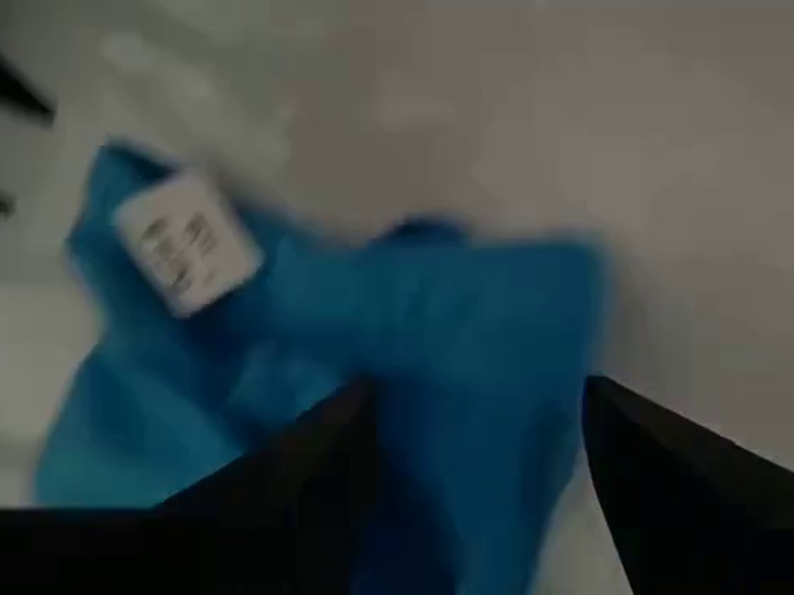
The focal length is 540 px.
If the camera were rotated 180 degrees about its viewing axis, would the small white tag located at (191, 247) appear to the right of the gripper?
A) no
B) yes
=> B)
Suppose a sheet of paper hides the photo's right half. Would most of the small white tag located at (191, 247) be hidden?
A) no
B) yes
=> A)
